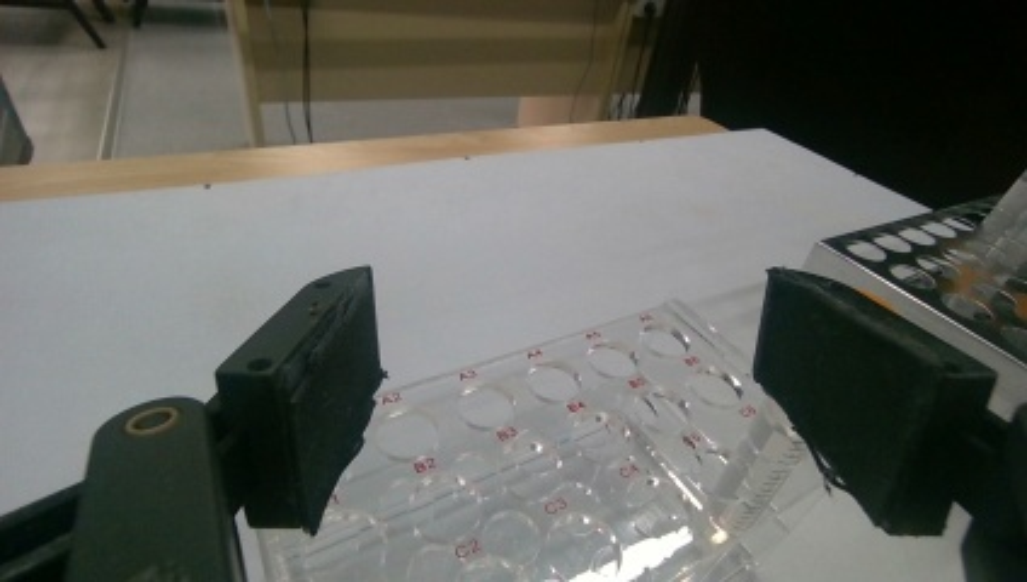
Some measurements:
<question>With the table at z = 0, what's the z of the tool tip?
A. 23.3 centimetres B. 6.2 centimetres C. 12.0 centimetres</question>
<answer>C. 12.0 centimetres</answer>
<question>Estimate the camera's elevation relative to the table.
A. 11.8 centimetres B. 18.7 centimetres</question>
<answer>B. 18.7 centimetres</answer>
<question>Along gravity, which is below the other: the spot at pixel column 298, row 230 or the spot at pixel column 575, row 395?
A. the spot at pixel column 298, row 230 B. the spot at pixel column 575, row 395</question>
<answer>A. the spot at pixel column 298, row 230</answer>
